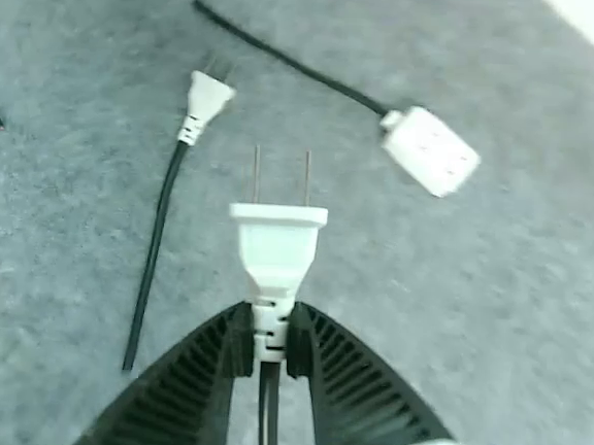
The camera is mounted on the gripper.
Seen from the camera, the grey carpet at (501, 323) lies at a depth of 27.7 centimetres.
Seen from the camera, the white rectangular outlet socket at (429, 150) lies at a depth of 27.9 centimetres.
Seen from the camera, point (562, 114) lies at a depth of 30.0 centimetres.
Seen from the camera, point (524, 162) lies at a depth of 29.2 centimetres.
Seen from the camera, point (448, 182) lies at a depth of 27.9 centimetres.
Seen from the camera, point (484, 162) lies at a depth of 28.9 centimetres.
